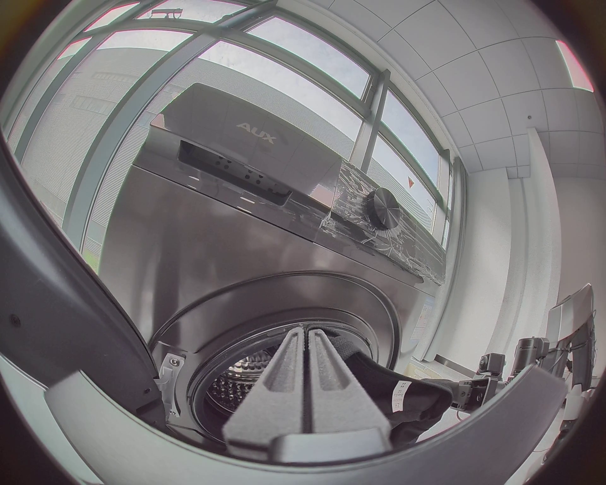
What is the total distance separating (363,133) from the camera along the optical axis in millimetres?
1139

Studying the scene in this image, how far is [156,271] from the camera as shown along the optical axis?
12.4cm

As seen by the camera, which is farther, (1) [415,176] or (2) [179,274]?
(1) [415,176]

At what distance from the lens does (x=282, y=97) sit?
90.2 centimetres

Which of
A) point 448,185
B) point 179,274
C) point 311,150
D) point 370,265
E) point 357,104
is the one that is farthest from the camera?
point 448,185

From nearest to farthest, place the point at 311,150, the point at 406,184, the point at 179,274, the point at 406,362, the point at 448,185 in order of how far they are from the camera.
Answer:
1. the point at 179,274
2. the point at 311,150
3. the point at 406,362
4. the point at 406,184
5. the point at 448,185

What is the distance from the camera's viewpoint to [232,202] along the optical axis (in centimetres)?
14.8

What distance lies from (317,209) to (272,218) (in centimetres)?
5.0

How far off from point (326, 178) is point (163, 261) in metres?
0.19

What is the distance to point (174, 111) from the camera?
11.0 centimetres

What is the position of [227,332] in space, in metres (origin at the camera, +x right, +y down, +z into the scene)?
(-0.084, 0.102, 0.160)

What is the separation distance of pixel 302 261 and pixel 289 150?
0.12m

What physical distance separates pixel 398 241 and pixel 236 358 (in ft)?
0.90

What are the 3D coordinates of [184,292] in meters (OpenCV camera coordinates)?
(-0.116, 0.050, 0.136)

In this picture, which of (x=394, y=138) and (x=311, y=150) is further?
(x=394, y=138)

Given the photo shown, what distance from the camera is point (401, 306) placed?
25.9 cm

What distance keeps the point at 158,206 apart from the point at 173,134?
0.229 ft

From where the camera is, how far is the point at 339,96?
1.05 meters

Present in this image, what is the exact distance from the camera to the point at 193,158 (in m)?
0.13

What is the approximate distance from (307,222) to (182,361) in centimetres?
22.1

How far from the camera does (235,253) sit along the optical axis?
0.15m

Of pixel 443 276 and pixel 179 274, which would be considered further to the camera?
pixel 443 276

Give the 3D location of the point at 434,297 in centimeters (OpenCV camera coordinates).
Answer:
(32.0, 13.6, 31.9)
